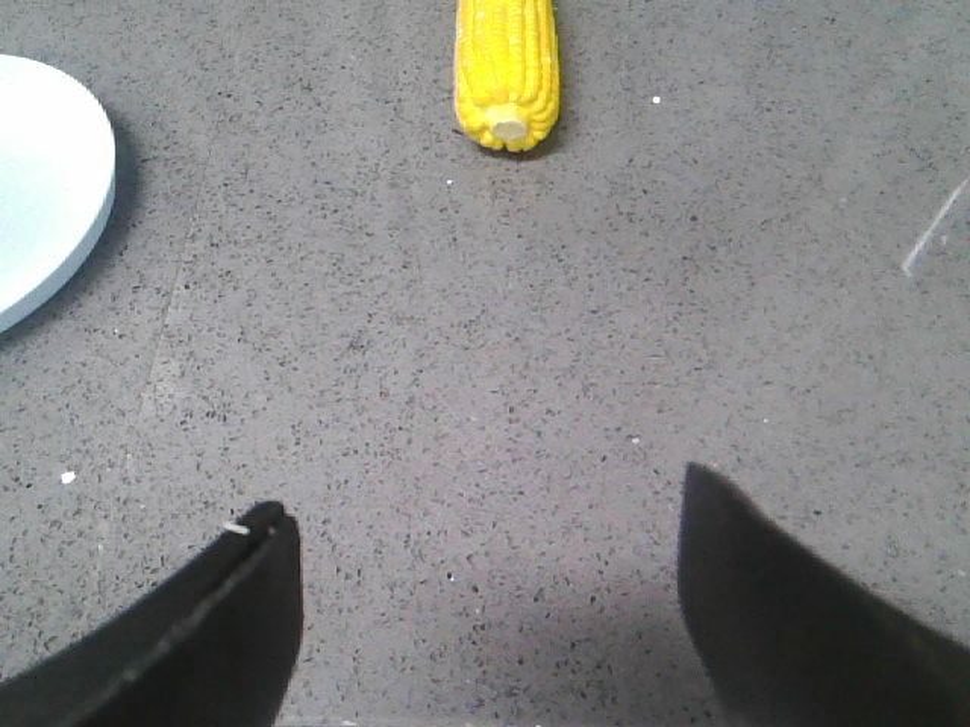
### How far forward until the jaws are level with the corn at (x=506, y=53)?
10.9 in.

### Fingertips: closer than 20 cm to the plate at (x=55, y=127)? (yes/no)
No.

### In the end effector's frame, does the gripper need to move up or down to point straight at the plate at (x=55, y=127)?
Up.

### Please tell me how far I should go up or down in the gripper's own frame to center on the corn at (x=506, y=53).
3.0 in up.

